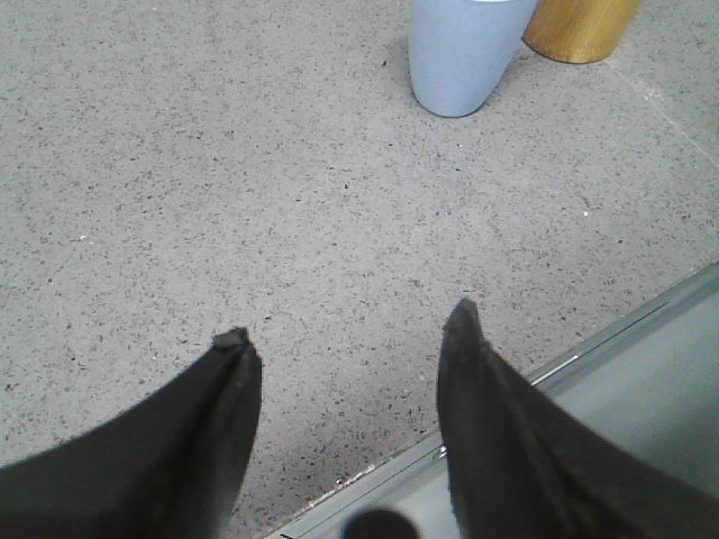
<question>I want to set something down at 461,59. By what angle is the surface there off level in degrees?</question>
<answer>82</answer>
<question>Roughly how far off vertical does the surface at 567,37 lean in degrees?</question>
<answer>1</answer>
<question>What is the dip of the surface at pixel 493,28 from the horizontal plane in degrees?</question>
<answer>82</answer>
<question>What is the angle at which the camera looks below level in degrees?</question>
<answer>63</answer>
